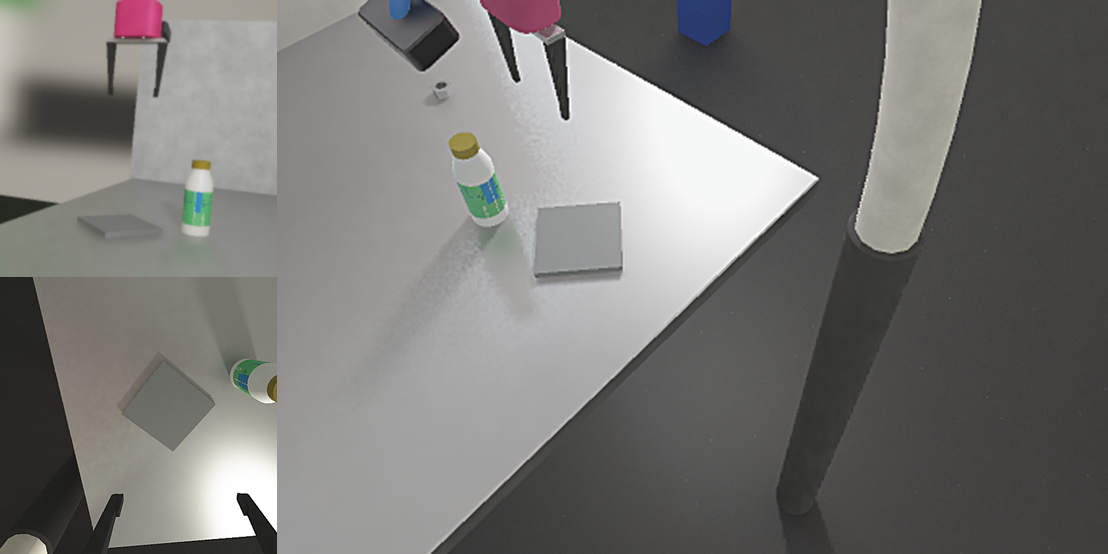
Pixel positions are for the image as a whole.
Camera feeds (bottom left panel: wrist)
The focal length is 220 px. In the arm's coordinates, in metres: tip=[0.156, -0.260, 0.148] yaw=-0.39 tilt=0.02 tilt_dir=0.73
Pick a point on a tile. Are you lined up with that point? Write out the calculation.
Tile: pixel (168, 407)
Where the gripper would land: (170, 406)
Error right in the image ~ -0.002 m
Error up in the image ~ -0.001 m
Image right, in the arm's axes = (cos(yaw), sin(yaw)) = (cos(-0.39), sin(-0.39)) = (0.925, -0.380)
Image up, in the arm's axes = (-sin(yaw), cos(yaw)) = (0.380, 0.925)
Move = error right * image right + error up * image up = -0.002 * (0.925, -0.380) + (-0.001) * (0.380, 0.925) = (-0.002, 0.000) m
Goal = tip + move = (0.156, -0.260) + (-0.002, 0.000) = (0.154, -0.260) m
Distance to move = sqrt((-0.002)**2 + 0.000**2) = 0.002 m
Lined up (within 0.02 m)? 0.002 < 0.02, so yes
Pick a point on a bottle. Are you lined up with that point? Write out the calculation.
Bottle: pixel (266, 381)
Where the gripper would land: (170, 406)
Error right in the image ~ 0.097 m
Error up in the image ~ 0.053 m
Image right, in the arm's axes = (cos(yaw), sin(yaw)) = (cos(-0.39), sin(-0.39)) = (0.925, -0.380)
Image up, in the arm's axes = (-sin(yaw), cos(yaw)) = (0.380, 0.925)
Move = error right * image right + error up * image up = 0.097 * (0.925, -0.380) + 0.053 * (0.380, 0.925) = (0.110, 0.012) m
Goal = tip + move = (0.156, -0.260) + (0.110, 0.012) = (0.266, -0.248) m
Distance to move = sqrt(0.110**2 + 0.012**2) = 0.111 m
Lined up (within 0.02 m)? 0.111 >= 0.02, so no
